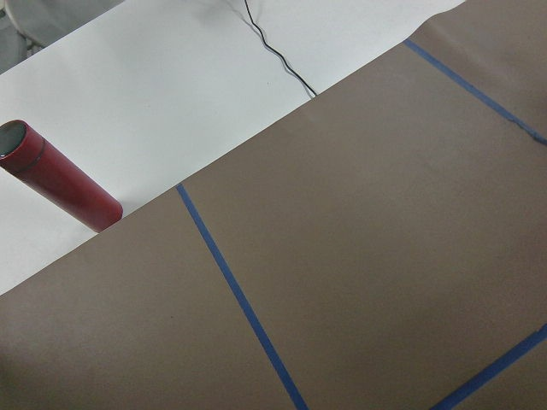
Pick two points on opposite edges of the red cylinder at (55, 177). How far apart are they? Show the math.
Actual size: about 6.3 cm
Endpoints: (42, 194), (70, 160)
Size in pixels = sqrt((70 - 42)^2 + (194 - 160)^2) = 44 px
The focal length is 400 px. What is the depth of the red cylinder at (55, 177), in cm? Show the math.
Depth = focal length * actual size / size in pixels = 400 * 6.3 / 44 = 57.3 cm
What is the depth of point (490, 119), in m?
0.506
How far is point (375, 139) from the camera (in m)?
0.528
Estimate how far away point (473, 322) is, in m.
0.401
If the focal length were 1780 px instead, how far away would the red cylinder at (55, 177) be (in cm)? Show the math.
Depth = focal length * actual size / size in pixels = 1780 * 6.3 / 44 = 254.9 cm
